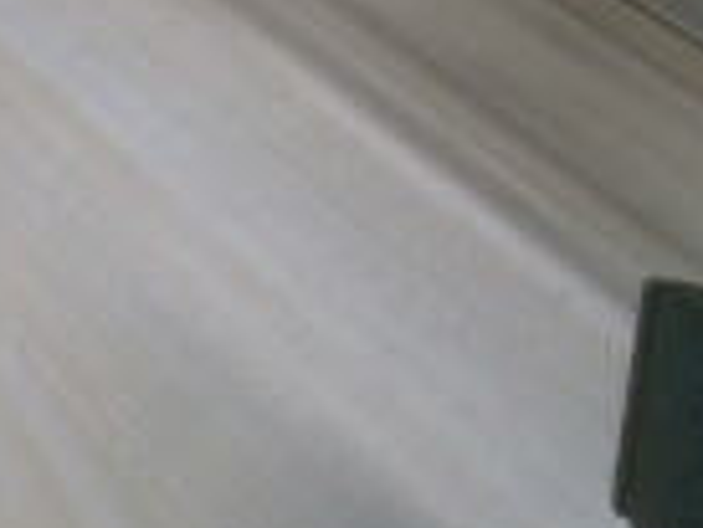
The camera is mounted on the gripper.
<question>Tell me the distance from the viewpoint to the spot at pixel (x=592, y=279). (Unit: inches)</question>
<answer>6.3 in, roughly.</answer>
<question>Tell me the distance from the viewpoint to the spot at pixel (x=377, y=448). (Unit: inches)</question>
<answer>5.8 in, roughly.</answer>
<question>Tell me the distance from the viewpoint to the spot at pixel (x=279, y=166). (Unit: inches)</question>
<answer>6.6 in, roughly.</answer>
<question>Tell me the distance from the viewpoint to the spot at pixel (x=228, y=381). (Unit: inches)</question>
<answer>5.9 in, roughly.</answer>
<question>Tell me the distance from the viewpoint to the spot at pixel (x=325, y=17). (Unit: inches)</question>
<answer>7.1 in, roughly.</answer>
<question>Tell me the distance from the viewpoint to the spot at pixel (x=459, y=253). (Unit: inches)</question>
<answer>6.3 in, roughly.</answer>
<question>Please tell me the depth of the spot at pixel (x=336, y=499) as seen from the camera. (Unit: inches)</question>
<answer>Around 5.6 in.</answer>
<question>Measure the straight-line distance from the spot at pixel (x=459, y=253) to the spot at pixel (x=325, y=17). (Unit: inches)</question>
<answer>Roughly 1.8 in in a straight line.</answer>
